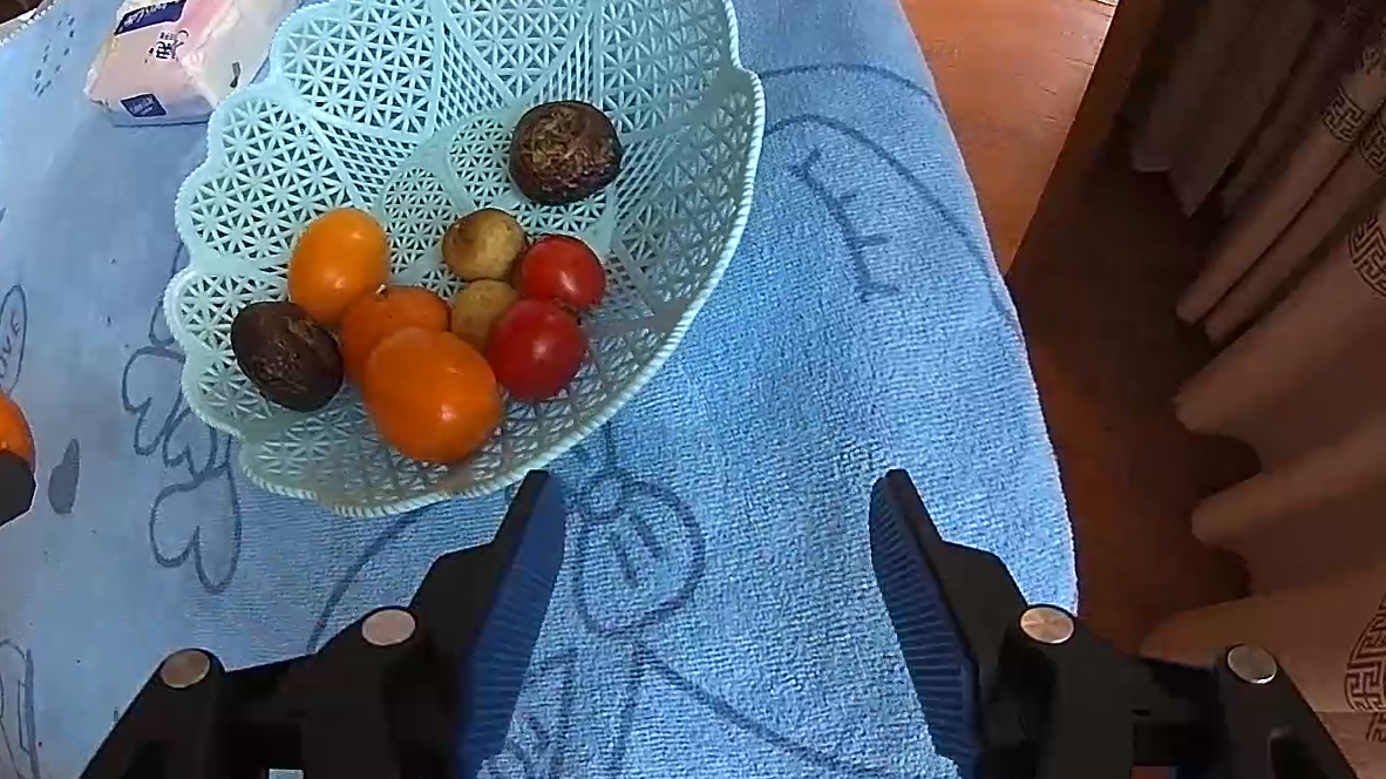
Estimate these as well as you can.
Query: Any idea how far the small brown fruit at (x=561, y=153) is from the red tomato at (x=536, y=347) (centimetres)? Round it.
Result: ~7 cm.
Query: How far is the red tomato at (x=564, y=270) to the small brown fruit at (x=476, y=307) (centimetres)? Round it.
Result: ~3 cm.
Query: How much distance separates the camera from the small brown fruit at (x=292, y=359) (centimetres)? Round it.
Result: ~19 cm.
